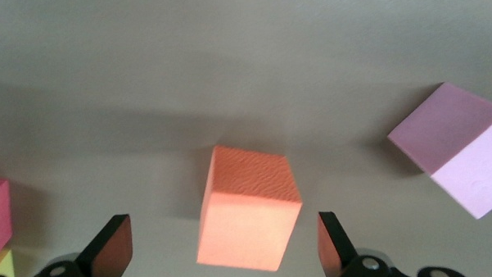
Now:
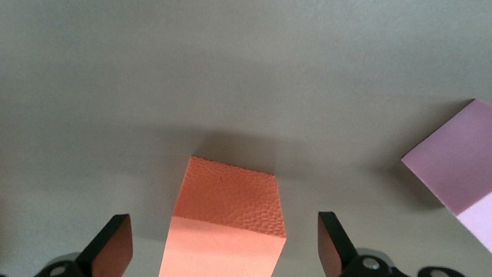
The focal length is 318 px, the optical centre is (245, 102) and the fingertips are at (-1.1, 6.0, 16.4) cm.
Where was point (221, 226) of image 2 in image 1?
[250, 198]
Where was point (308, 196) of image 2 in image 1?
[314, 171]
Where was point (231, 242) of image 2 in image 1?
[257, 210]
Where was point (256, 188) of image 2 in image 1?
[272, 167]
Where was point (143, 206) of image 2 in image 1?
[176, 189]
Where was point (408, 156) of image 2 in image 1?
[392, 132]
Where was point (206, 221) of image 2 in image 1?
[238, 195]
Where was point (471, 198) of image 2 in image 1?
[441, 161]
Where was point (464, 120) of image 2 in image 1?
[435, 100]
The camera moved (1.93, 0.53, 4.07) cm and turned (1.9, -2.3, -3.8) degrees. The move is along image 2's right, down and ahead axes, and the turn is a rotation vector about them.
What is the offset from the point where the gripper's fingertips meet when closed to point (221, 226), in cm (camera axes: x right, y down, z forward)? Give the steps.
Same point in image 1: (250, 198)
Lens distortion: small
Corrected for the turn = (250, 198) rotated by (-1.9, 2.3, 3.8) degrees = (256, 210)
Disparity in x = 256 − 221 = 35 px
Pixels from centre = 256 − 245 = 11 px
Depth = (focal length × move right − pixels from centre × move ahead) ÷ disparity = (318 × 1.93 − 11 × 4.07) ÷ 35 = (613.74 − 44.77) ÷ 35 = 568.97 ÷ 35 = 16.3 cm
Right of the camera = (x − centre x) × depth ÷ focal length = (221 − 245) × 16.3 ÷ 318 = -1.2 cm
Down from the camera = (y − centre y) × depth ÷ focal length = (226 − 102) × 16.3 ÷ 318 = 6.4 cm
Offset = (right, down, depth) − fingertips = (-1.2, 6.4, 16.3) − (-1.1, 6.0, 16.4) = (-0.1, 0.4, -0.1) cm
Between the fingers? yes
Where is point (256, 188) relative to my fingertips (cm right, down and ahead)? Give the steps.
Same point in image 1: (272, 167)
Lens distortion: small
Corrected for the turn = (272, 167) rotated by (-1.9, 2.3, 3.8) degrees = (280, 180)
Disparity in x = 280 − 256 = 24 px
Pixels from centre = 280 − 245 = 35 px
Depth = (focal length × move right − pixels from centre × move ahead) ÷ disparity = (318 × 1.93 − 35 × 4.07) ÷ 24 = (613.74 − 142.45) ÷ 24 = 471.29 ÷ 24 = 19.6 cm
Right of the camera = (x − centre x) × depth ÷ focal length = (256 − 245) × 19.6 ÷ 318 = 0.7 cm
Down from the camera = (y − centre y) × depth ÷ focal length = (188 − 102) × 19.6 ÷ 318 = 5.3 cm
Offset = (right, down, depth) − fingertips = (0.7, 5.3, 19.6) − (-1.1, 6.0, 16.4) = (1.8, -0.7, 3.2) cm
Between the fingers? no
